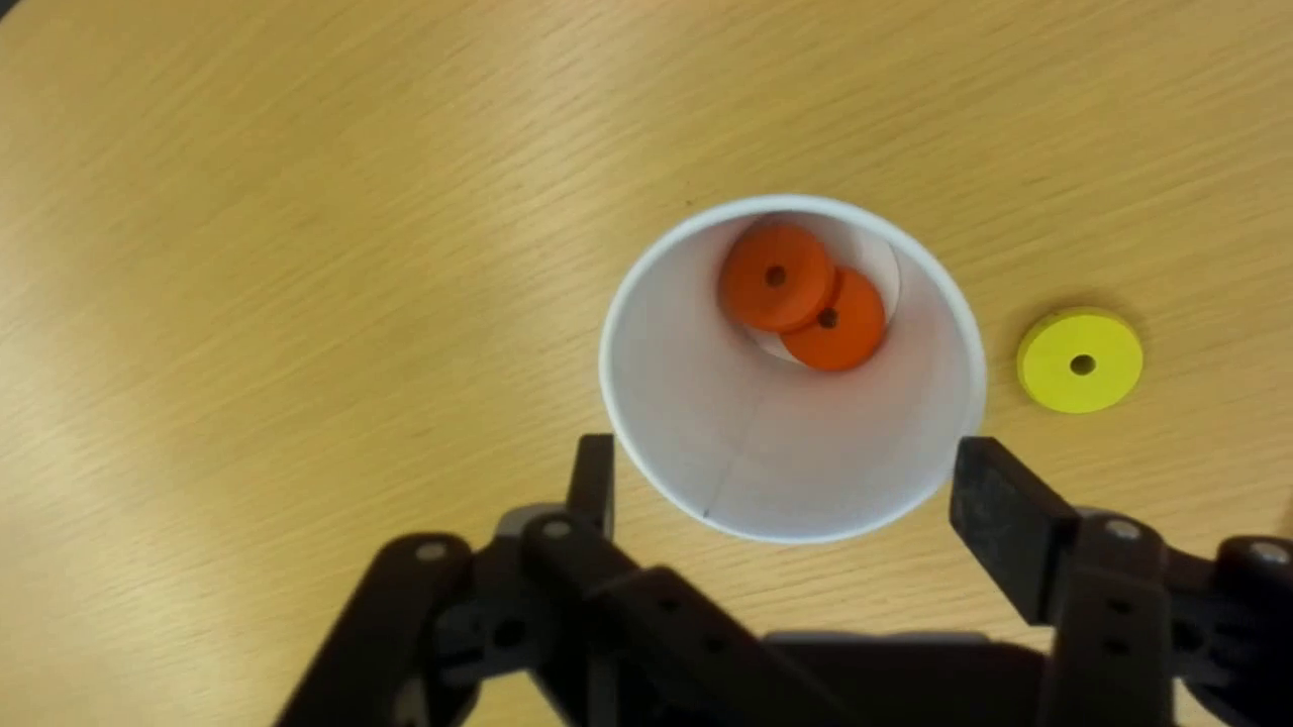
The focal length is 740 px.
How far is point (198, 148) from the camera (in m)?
0.331
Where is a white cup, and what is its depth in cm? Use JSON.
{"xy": [796, 452], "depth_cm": 22.3}
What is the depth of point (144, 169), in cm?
34.3
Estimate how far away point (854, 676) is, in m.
0.089
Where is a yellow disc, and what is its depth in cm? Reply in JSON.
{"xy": [1079, 349], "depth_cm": 24.7}
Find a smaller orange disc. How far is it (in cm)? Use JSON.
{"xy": [832, 346], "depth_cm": 25.9}
